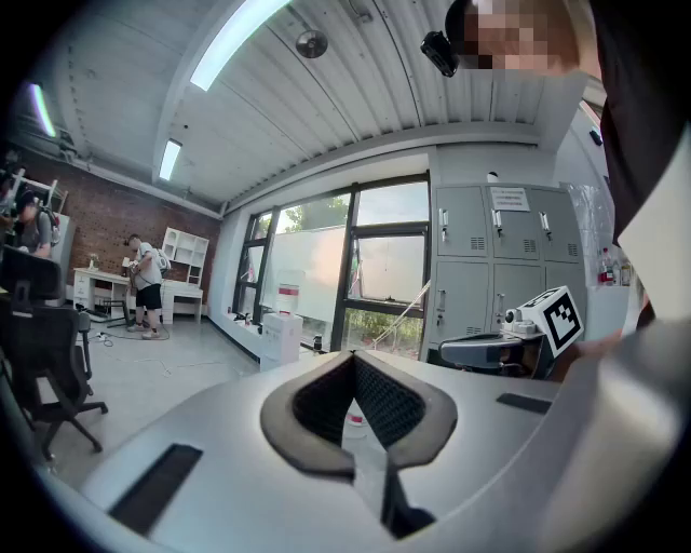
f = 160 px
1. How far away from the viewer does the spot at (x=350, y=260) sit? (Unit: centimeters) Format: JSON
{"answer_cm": 185.6}
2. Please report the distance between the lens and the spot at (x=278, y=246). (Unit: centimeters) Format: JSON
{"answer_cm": 260.0}
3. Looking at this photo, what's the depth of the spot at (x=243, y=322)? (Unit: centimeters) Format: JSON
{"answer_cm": 242.1}
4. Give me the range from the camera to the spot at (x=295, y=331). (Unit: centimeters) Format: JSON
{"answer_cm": 150.9}
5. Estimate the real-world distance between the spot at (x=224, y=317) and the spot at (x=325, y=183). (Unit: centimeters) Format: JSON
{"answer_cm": 293.3}
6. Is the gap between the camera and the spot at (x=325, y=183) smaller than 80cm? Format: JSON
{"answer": false}
